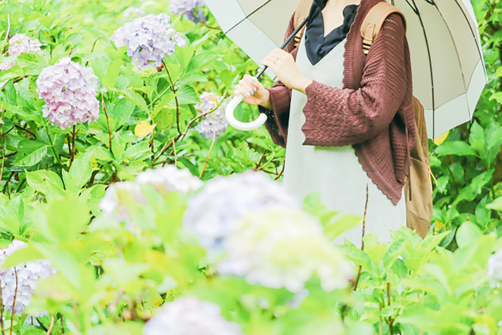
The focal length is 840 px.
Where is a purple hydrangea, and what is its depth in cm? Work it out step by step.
Position in the image: (148, 40)
Opposite edges: (111, 40), (183, 38)
Size in pixels = √((183 - 111)² + (40 - 38)²) = 72 px
Real size ≈ 19.9 cm
Distance from the camera = focal length · real size / size in pixels = 840 · 19.9 / 72 = 232.2 cm
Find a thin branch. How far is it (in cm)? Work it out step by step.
Position in the image: (175, 98)
Opposite edges: (163, 60), (180, 134)
Size in pixels = √((180 - 163)² + (134 - 60)²) = 76 px
Real size ≈ 21.2 cm
Distance from the camera = focal length · real size / size in pixels = 840 · 21.2 / 76 = 234.3 cm
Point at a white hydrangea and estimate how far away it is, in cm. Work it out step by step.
Position in the image: (283, 251)
Opposite edges: (223, 241), (351, 264)
Size in pixels = √((351 - 223)² + (264 - 241)²) = 130 px
Real size ≈ 18.7 cm
Distance from the camera = focal length · real size / size in pixels = 840 · 18.7 / 130 = 120.8 cm
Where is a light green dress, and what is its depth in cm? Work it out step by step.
Position in the image: (334, 162)
Opposite edges: (301, 38), (360, 244)
Size in pixels = √((360 - 301)² + (244 - 38)²) = 214 px
Real size ≈ 60.9 cm
Distance from the camera = focal length · real size / size in pixels = 840 · 60.9 / 214 = 239.0 cm
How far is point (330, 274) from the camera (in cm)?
121.5
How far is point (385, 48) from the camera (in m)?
2.22
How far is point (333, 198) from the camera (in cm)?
238.3
